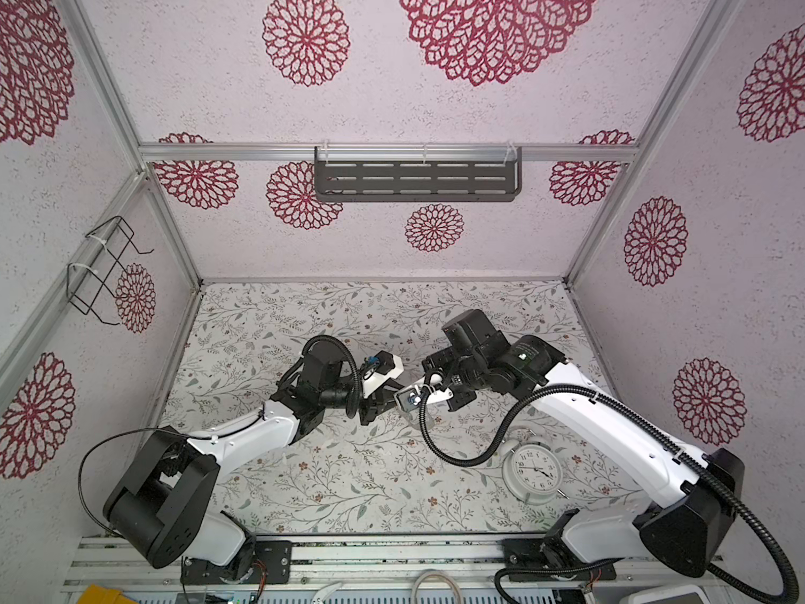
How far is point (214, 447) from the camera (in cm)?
48.3
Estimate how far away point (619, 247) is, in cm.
105.9
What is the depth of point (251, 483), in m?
0.853
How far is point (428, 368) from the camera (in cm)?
67.1
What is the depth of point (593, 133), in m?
0.935
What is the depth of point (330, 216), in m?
1.107
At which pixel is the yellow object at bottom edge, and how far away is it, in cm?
(95, 593), 71.5 cm
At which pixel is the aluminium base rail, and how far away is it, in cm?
(329, 563), 77.0 cm
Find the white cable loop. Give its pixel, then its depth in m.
(416, 583), 0.720 m
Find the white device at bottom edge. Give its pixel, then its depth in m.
(686, 594), 0.687 m
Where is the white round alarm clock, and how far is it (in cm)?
(532, 473), 82.6 cm
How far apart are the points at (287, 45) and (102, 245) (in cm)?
54.6
